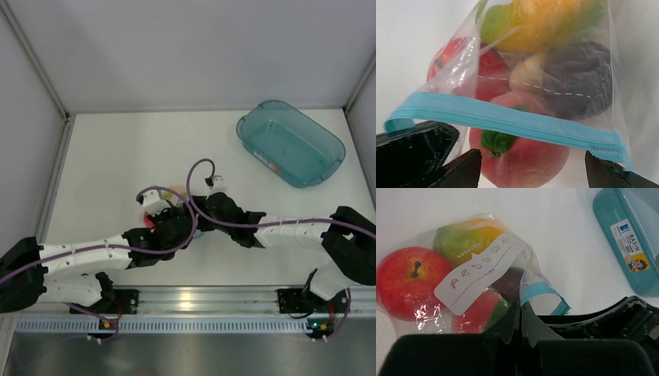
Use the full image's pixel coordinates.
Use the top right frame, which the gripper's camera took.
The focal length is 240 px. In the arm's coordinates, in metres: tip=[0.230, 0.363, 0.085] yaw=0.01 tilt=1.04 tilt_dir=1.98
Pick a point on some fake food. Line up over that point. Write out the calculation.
Fake food: at (545, 11)
Spot straight below the gripper: (532, 153)
Offset right in the picture ≈ 0.004 m
Offset up in the picture ≈ 0.094 m
Picture right, in the arm's axes = (cos(yaw), sin(yaw)) = (cos(0.01), sin(0.01)) = (1.000, 0.010)
Picture up, in the arm's axes = (-sin(yaw), cos(yaw)) = (-0.010, 1.000)
Move = offset right × picture right + offset up × picture up = 0.004 × (1.000, 0.010) + 0.094 × (-0.010, 1.000) = (0.003, 0.094) m
New position = tip + move = (0.230, 0.363) + (0.003, 0.094) = (0.233, 0.457) m
Length of the move = √(0.003² + 0.094²) = 0.094 m
Lined up before moving (within 0.02 m)? 0.094 ≥ 0.02, so no
